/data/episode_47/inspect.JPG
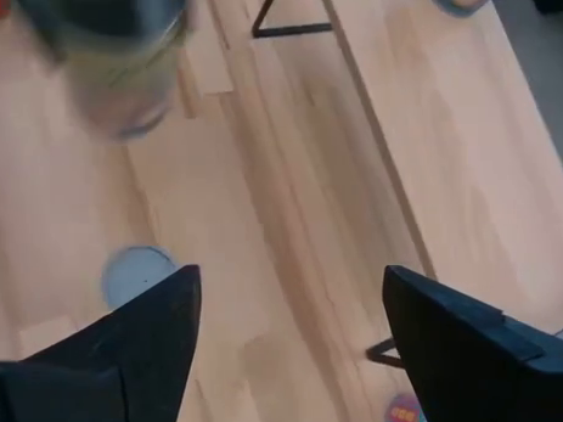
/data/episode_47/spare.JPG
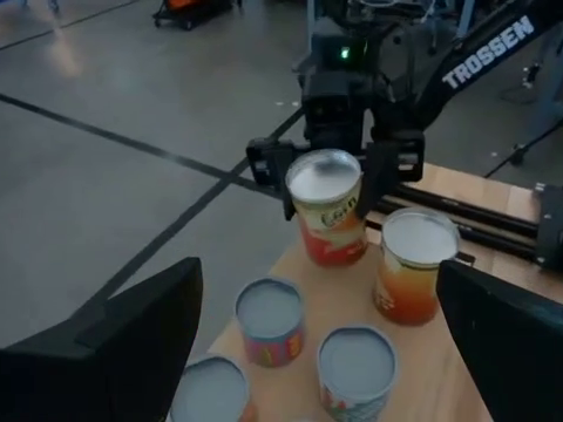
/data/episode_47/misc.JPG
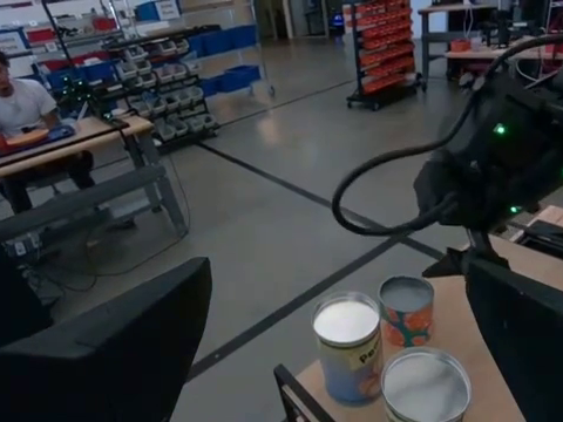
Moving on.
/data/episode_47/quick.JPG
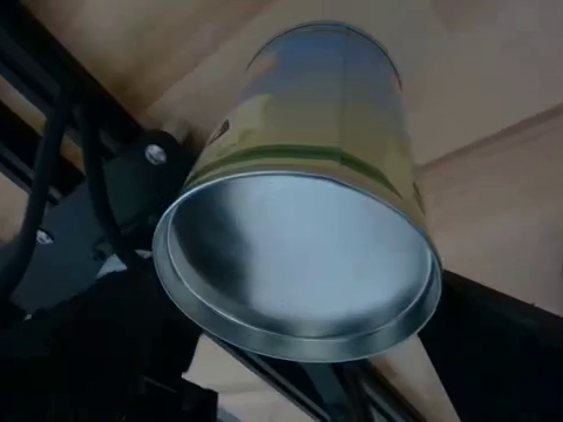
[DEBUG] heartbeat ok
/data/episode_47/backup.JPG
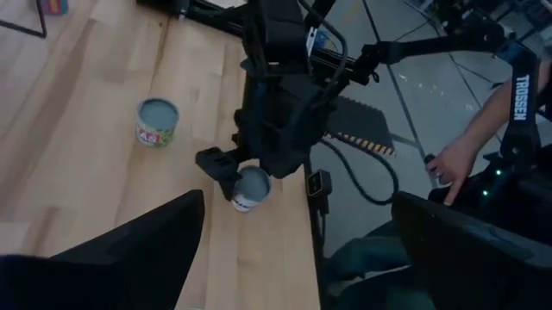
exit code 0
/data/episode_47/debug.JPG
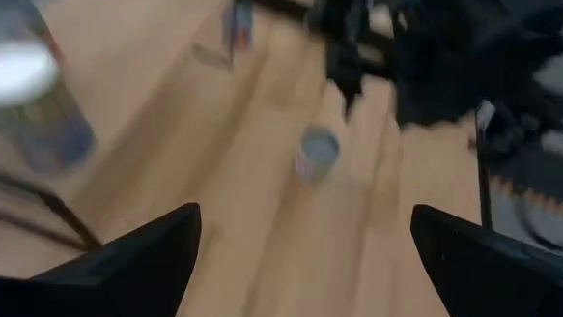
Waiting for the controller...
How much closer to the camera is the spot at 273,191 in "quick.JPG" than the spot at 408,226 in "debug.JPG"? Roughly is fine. 41 cm
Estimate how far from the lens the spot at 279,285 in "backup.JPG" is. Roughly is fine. 46 cm
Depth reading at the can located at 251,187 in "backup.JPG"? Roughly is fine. 47 cm
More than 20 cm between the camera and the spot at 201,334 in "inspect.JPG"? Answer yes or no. yes
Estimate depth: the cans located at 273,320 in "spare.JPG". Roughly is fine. 33 cm
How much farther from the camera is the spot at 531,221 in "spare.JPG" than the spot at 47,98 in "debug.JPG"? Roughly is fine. 40 cm
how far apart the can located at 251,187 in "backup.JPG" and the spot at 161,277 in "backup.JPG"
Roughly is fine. 40 cm
